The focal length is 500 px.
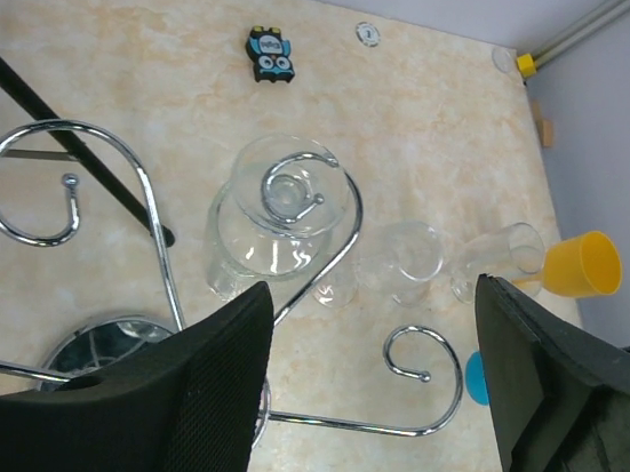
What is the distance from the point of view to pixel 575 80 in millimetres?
847

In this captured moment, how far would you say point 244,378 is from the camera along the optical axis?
0.380ft

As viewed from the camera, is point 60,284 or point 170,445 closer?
point 170,445

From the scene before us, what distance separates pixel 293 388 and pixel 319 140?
12.20 inches

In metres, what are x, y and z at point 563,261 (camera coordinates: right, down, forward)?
(0.321, 0.033, 0.602)

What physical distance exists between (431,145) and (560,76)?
1.188ft

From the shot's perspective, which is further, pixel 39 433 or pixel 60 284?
pixel 60 284

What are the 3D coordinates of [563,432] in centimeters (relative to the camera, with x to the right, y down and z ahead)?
(4.1, 3.3, 7.7)

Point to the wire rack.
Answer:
[150,199]

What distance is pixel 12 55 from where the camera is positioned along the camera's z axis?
20.62 inches

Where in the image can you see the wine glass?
[278,226]

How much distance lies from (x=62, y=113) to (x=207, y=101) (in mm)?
150

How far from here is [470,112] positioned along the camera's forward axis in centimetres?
78.9

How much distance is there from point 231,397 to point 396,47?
73.6 cm

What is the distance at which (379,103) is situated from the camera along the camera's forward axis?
708mm

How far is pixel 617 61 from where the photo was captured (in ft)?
2.533

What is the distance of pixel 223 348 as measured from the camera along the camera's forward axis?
10.2 cm

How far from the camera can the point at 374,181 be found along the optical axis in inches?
26.49
